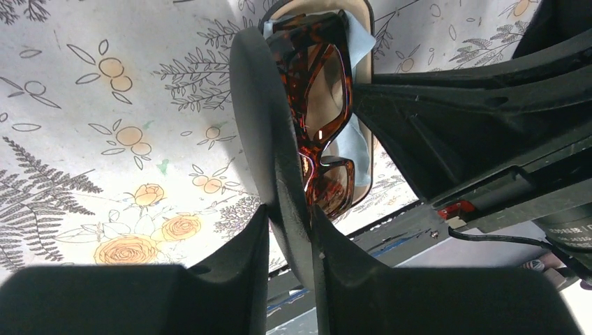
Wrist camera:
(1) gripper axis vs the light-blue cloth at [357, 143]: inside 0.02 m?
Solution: No
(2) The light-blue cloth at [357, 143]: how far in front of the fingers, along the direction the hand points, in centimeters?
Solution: Approx. 4.9 cm
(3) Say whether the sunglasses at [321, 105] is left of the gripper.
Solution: No
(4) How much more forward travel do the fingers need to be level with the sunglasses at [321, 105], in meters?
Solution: Approx. 0.044 m
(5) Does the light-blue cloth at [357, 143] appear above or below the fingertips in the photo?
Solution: Above
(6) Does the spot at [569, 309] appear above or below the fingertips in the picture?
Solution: Below
